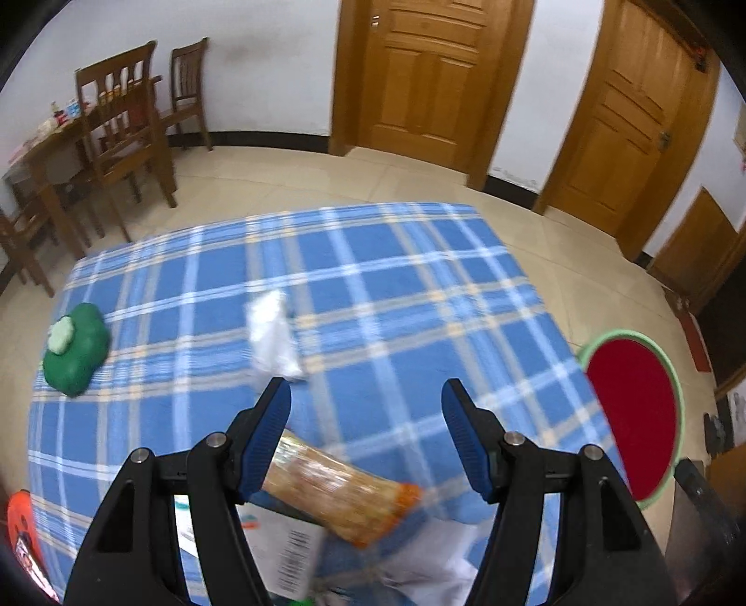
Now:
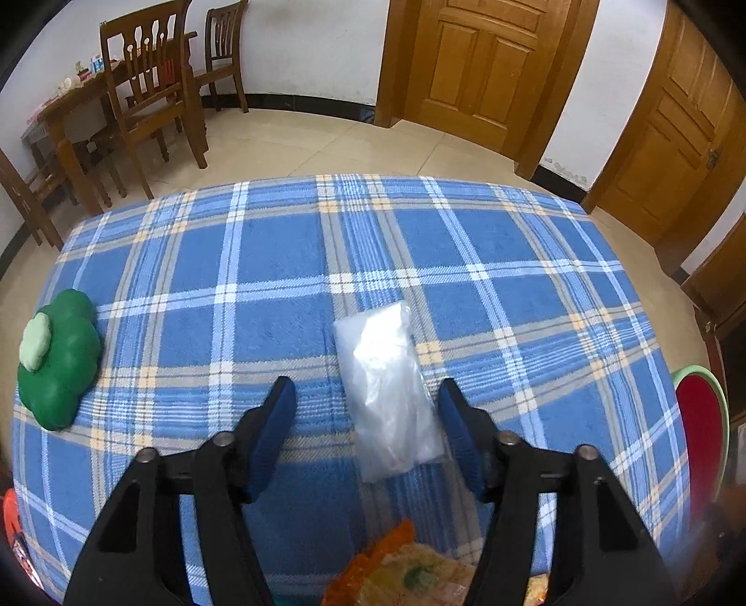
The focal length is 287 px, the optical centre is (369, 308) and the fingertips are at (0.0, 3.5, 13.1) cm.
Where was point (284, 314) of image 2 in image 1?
[221, 306]
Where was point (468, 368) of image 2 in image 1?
[332, 329]
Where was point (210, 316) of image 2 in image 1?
[178, 312]
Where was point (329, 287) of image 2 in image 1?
[249, 288]
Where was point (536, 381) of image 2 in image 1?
[388, 337]
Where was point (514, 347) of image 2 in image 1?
[371, 315]
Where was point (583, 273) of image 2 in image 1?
[454, 260]
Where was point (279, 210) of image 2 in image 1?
[222, 243]
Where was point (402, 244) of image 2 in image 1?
[298, 257]
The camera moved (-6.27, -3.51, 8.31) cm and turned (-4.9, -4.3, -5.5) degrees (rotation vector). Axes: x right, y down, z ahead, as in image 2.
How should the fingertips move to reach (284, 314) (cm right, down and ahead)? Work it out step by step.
In image 1: (221, 306)
Lens distortion: small
Without the rotation = (221, 306) rotated by (4.9, 4.3, 5.5) degrees = (248, 269)
Disparity in y = 269 − 314 = -45 px
Pixels from centre = 269 − 308 = -39 px
Depth = (focal length × move down − pixels from centre × move ahead) / disparity = (287 × (-3.51) − (-39) × 8.31) / (-45) = (-1007.37 − (-324.09)) / (-45) = -683.28 / (-45) = 15.2 cm
Right of the camera ≈ -4.7 cm
Down from the camera ≈ 0.3 cm
Offset = (right, down, depth) − fingertips = (-4.7, 0.3, 15.2) − (0.0, 3.5, 13.1) = (-4.7, -3.2, 2.1) cm
Would the fingertips close on that exact spot? no
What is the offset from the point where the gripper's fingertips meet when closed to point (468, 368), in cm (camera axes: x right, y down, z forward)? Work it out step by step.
In image 1: (332, 329)
Lens distortion: small
Without the rotation = (332, 329) rotated by (4.9, 4.3, 5.5) degrees = (353, 302)
Disparity in x = 353 − 468 = -115 px
Pixels from centre = 353 − 369 = -16 px
Depth = (focal length × move right − pixels from centre × move ahead) / disparity = (287 × (-6.27) − (-16) × 8.31) / (-115) = (-1799.49 − (-132.96)) / (-115) = -1666.53 / (-115) = 14.5 cm
Right of the camera ≈ 5.3 cm
Down from the camera ≈ 3.2 cm
Offset = (right, down, depth) − fingertips = (5.3, 3.2, 14.5) − (0.0, 3.5, 13.1) = (5.3, -0.3, 1.4) cm
Would the fingertips close on that exact spot? no
